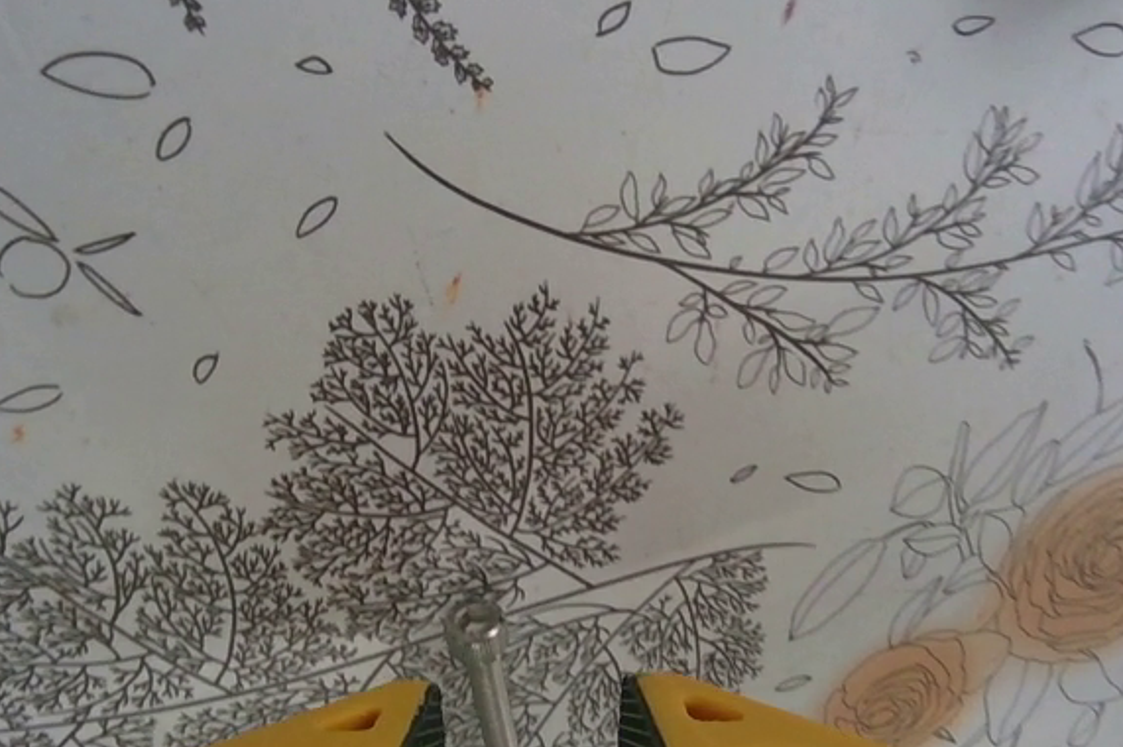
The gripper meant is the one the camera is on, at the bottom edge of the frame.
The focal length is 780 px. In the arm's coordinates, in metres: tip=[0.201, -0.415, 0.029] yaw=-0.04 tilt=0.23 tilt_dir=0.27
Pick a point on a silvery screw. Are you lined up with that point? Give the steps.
Silvery screw: at (484, 710)
Where the gripper would land: (506, 632)
Error right in the picture ~ -0.003 m
Error up in the picture ~ -0.014 m
Picture right, in the arm's axes = (cos(yaw), sin(yaw)) = (cos(-0.04), sin(-0.04)) = (0.999, -0.040)
Picture up, in the arm's axes = (-sin(yaw), cos(yaw)) = (0.040, 0.999)
Move = error right * picture right + error up * picture up = -0.003 * (0.999, -0.040) + (-0.014) * (0.040, 0.999) = (-0.004, -0.014) m
Target = tip + move = (0.201, -0.415) + (-0.004, -0.014) = (0.197, -0.429) m
Distance to move = sqrt((-0.004)**2 + (-0.014)**2) = 0.015 m
Lined up (within 0.02 m)? 0.015 < 0.02, so yes
